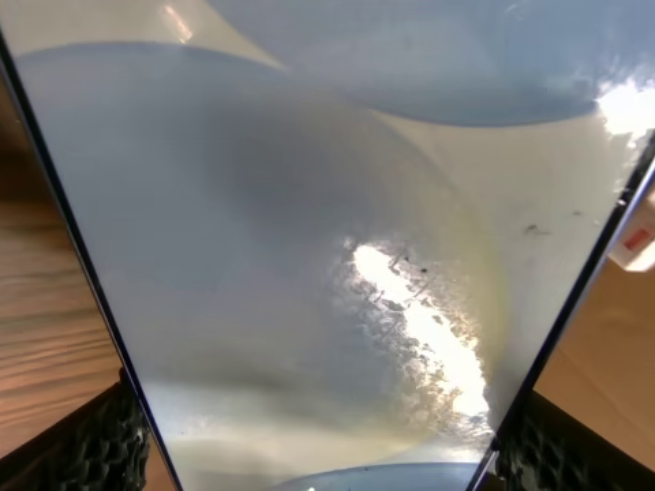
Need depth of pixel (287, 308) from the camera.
roughly 70 mm
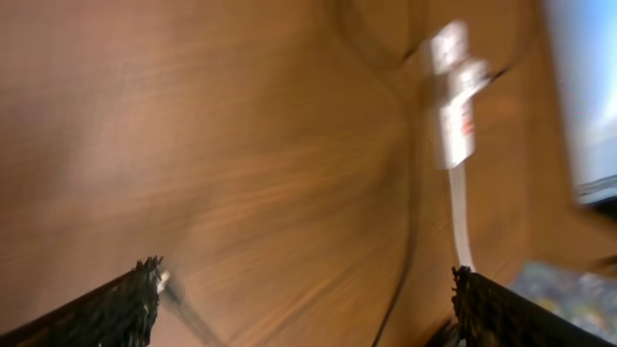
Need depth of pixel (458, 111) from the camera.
roughly 500 mm
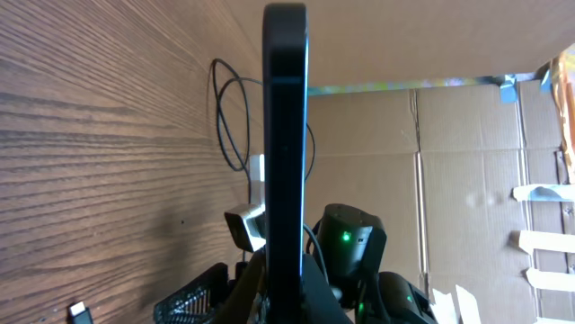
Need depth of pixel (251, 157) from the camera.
roughly 614 mm
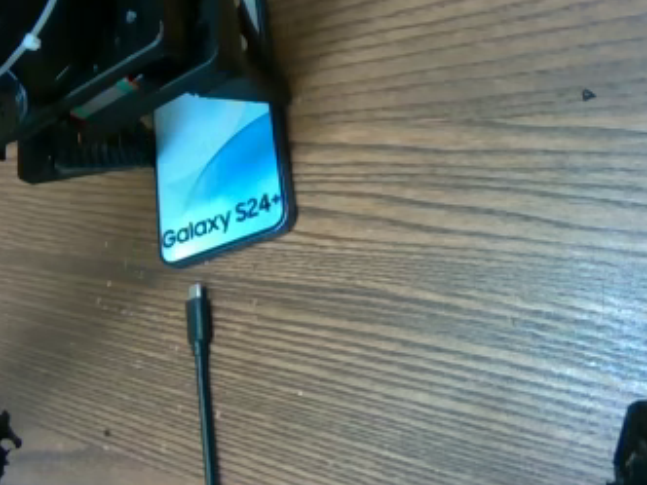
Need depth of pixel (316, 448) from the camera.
roughly 256 mm
